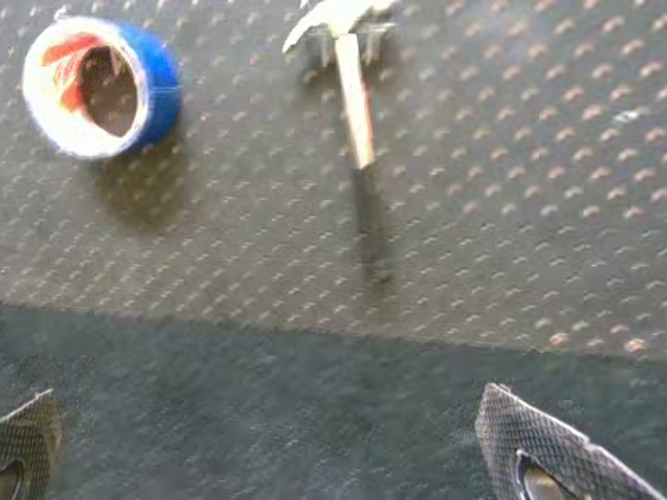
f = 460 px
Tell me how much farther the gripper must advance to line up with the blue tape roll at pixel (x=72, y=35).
0.259 metres
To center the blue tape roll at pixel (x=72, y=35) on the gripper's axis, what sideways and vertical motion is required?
left: 0.136 metres, up: 0.060 metres
